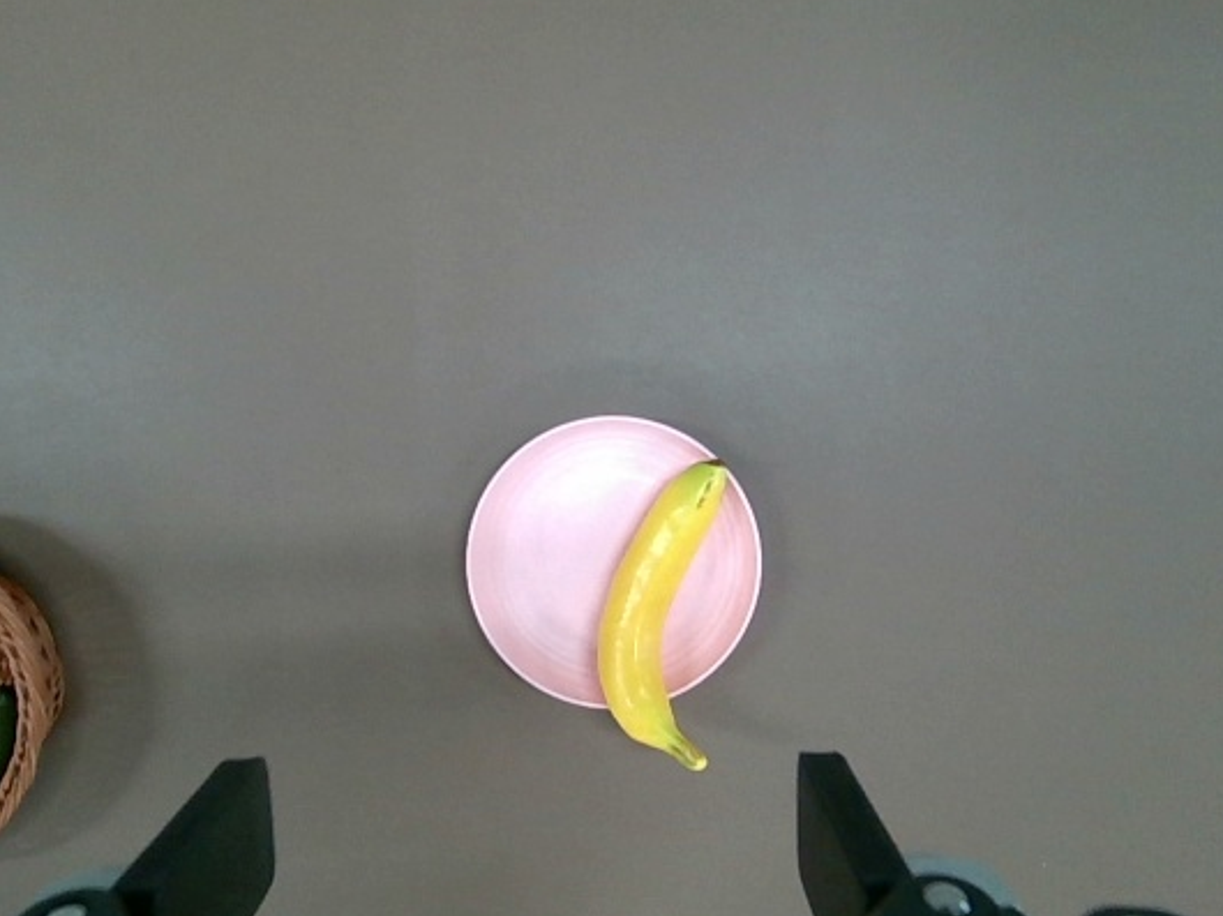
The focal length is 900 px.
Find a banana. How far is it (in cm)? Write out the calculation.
Location: (677, 522)
Edge pixels: (650, 745), (669, 483)
Apparent span = √((669 - 650)² + (745 - 483)²) = 263 px
Physical span ≈ 17.0 cm
Depth = focal length · physical span / apparent span = 900 · 17.0 / 263 = 58.2 cm
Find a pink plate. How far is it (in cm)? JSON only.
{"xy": [559, 511], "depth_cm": 61.4}
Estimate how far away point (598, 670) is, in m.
0.611
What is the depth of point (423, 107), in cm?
61.2
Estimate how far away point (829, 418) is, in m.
0.612
